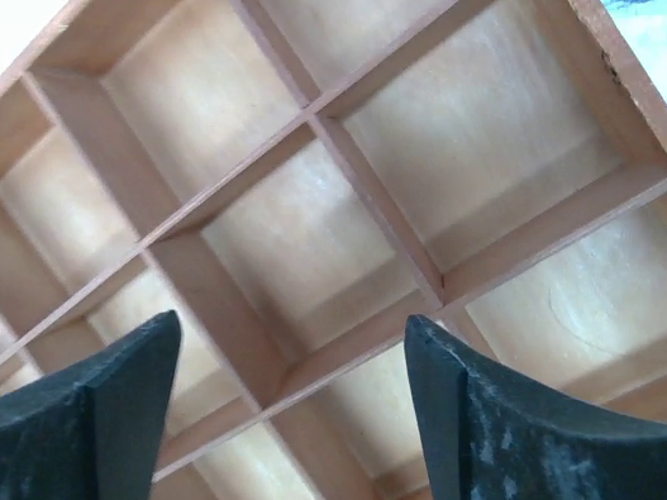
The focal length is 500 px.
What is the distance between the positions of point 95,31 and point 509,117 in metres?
0.17

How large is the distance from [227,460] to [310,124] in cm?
18.2

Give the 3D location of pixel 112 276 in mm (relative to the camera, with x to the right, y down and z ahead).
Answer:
(-92, 11, 200)

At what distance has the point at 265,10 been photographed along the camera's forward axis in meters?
0.21

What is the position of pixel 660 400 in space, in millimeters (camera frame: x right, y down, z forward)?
(130, 60, 200)

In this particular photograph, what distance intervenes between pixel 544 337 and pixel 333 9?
6.41 inches

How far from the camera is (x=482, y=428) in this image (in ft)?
0.27

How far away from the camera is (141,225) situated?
7.75 inches

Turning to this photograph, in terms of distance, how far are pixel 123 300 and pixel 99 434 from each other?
169mm

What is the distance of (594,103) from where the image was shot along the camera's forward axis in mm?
191

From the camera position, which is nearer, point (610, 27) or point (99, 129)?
point (610, 27)

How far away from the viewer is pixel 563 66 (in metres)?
0.19

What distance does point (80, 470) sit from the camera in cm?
8.3

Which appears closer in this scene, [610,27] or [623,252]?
[610,27]

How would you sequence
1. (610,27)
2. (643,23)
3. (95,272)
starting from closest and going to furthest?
(610,27) < (643,23) < (95,272)

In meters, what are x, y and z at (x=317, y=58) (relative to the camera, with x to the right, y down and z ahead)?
(-0.007, -0.080, 0.209)

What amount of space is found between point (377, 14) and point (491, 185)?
0.272 ft

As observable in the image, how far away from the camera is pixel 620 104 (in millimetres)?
167

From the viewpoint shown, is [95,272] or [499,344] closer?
[499,344]

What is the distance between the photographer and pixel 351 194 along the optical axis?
0.709 feet

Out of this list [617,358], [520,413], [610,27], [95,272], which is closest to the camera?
[520,413]

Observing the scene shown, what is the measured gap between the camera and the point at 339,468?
0.723ft

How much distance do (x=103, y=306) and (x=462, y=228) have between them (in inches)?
7.14
